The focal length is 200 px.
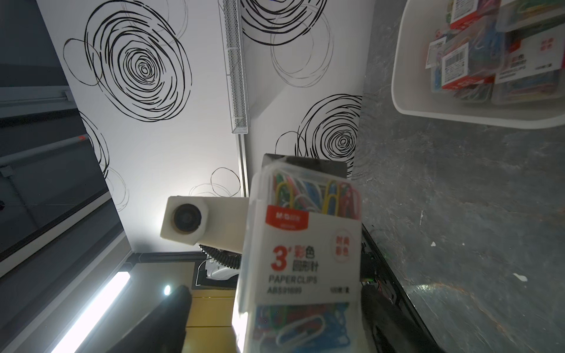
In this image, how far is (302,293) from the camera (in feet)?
0.236

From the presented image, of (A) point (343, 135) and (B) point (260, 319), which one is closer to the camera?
(B) point (260, 319)

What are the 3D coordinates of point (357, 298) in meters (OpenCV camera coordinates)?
(0.033, 0.047, 0.082)

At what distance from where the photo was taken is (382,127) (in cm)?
47.9

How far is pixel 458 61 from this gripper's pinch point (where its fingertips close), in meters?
0.290

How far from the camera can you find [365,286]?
9.1 centimetres

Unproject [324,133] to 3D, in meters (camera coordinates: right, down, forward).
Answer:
(0.167, -0.137, 0.694)

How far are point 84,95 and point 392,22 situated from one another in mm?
937

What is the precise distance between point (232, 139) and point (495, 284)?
671 millimetres

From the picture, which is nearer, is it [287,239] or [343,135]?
[287,239]

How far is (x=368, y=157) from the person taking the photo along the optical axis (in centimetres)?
55.2

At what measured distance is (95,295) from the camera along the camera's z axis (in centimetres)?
68.8

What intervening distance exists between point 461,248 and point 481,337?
100 mm

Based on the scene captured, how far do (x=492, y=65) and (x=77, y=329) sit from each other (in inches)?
41.30

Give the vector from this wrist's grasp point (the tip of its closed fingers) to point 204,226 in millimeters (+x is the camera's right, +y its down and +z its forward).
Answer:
(-58, -14, 60)

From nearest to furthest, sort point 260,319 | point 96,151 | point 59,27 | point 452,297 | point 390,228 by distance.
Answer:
point 260,319, point 452,297, point 390,228, point 59,27, point 96,151

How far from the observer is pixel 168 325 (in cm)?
7.3

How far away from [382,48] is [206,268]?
1.986 feet

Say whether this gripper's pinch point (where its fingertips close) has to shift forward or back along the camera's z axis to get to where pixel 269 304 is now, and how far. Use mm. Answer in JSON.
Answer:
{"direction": "back", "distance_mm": 27}

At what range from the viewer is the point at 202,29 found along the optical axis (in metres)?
0.583

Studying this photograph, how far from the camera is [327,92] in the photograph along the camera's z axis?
2.108 feet

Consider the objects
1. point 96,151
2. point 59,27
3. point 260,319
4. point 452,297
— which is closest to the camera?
point 260,319

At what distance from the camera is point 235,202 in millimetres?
168

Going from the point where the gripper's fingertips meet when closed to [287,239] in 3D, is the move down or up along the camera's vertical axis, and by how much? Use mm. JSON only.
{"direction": "up", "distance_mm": 29}

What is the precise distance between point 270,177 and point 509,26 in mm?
267

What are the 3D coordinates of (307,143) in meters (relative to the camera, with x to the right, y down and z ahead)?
(0.112, -0.109, 0.708)

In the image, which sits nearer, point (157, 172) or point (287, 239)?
point (287, 239)
